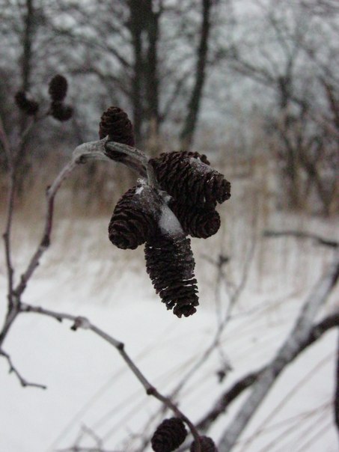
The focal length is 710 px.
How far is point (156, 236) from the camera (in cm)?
13.6
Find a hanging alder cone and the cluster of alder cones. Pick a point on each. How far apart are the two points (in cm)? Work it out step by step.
Hanging alder cone: pixel (173, 272), depth ≈ 13.4 cm
Cluster of alder cones: pixel (166, 213), depth ≈ 13.5 cm
Offset across the image ≈ 1.1 cm
Depth offset = 13.5 - 13.4 = 0.1 cm
Distance = √(offset across the image² + depth offset²) = √(1.1² + 0.1²) = 1.1 cm
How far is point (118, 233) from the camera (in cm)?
12.8
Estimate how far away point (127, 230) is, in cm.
12.8
